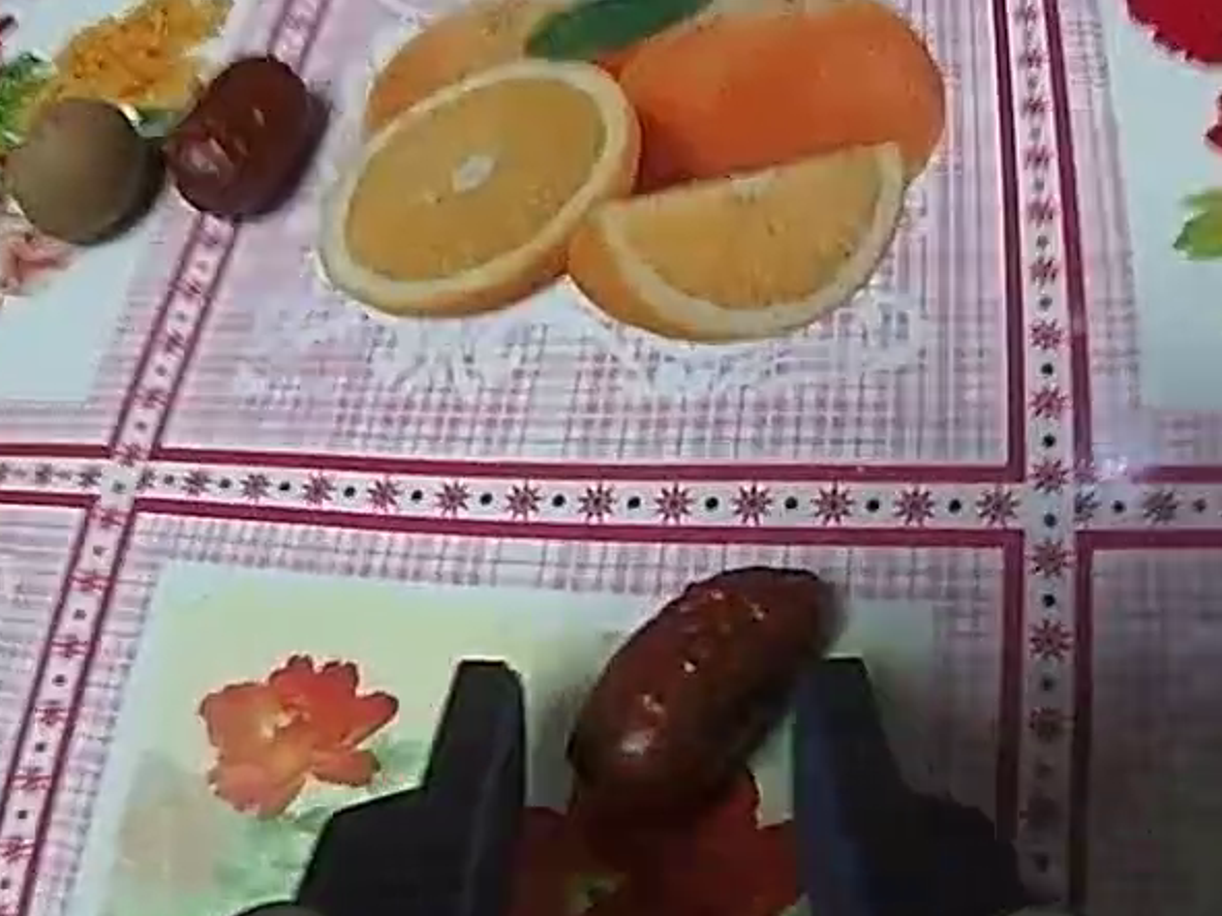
Question: Suppose the dark red date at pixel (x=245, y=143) and a cup placed at the exact middle of the image trade positions. Which way does the dark red date travel, left or right?
Answer: right

Question: Would nudging the camera leftward bring the dark red date closer to the middle of the view?
Answer: yes

